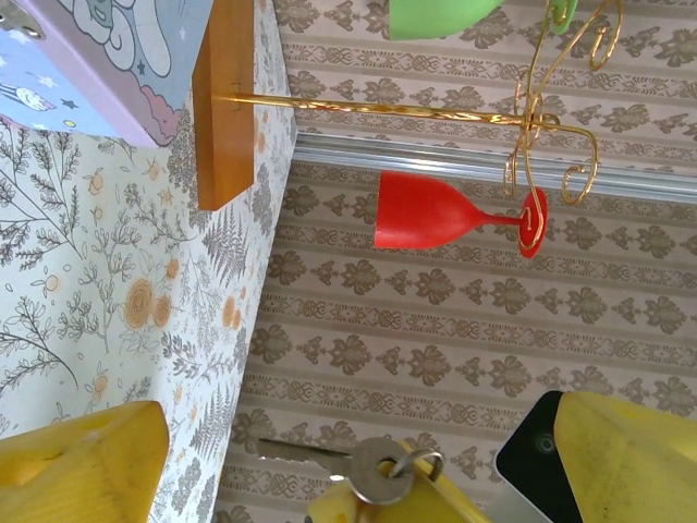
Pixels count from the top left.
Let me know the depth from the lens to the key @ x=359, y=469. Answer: 90 mm from the camera.
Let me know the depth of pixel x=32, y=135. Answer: 215 mm from the camera.
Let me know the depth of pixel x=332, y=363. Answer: 714 mm from the camera.
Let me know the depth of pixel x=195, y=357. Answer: 462 mm from the camera.
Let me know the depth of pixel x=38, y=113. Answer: 187 mm from the camera.
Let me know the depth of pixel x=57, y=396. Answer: 257 mm from the camera.
